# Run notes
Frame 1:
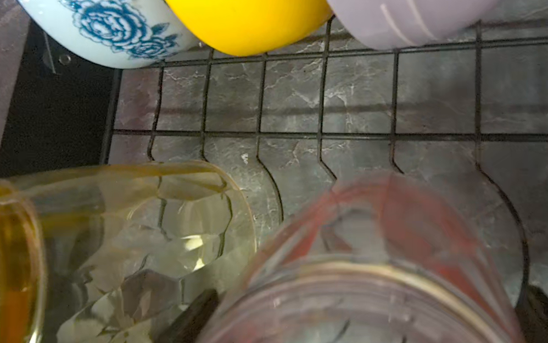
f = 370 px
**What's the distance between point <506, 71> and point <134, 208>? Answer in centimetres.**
16.1 cm.

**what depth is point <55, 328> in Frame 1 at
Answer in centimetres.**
12.8 cm.

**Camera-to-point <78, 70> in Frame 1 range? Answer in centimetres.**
22.7 cm.

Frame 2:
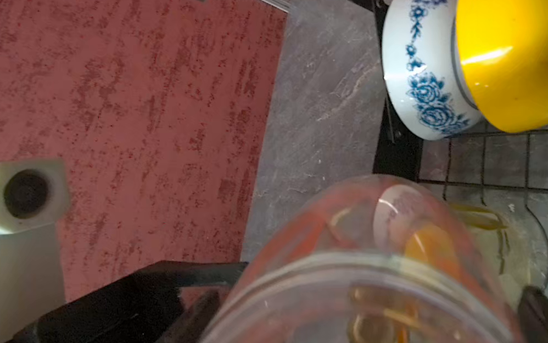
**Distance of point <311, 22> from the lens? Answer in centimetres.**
66.2 cm.

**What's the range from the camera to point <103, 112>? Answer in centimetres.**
70.4 cm.

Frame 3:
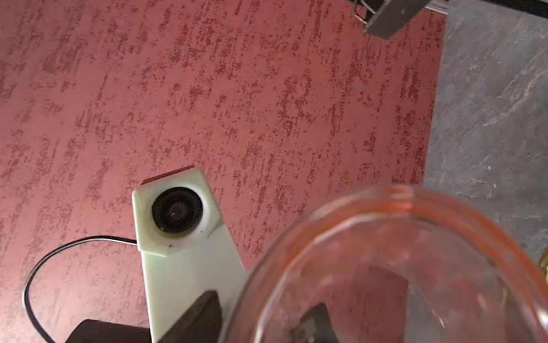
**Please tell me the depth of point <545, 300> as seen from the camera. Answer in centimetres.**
6.7 cm.

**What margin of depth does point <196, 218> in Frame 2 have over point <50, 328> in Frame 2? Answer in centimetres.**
55.2 cm.

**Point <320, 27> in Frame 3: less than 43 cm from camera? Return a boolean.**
False

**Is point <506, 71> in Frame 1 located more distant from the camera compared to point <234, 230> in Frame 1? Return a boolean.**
False

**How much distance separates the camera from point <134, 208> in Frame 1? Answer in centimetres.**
15.1 cm.

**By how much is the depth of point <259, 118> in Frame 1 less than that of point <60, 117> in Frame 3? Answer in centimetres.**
54.3 cm.

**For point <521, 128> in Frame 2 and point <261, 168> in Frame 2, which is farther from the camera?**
Point <261, 168> in Frame 2.

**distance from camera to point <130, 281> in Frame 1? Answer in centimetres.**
14.4 cm.

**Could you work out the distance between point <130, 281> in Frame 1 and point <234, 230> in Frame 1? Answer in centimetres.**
5.5 cm.

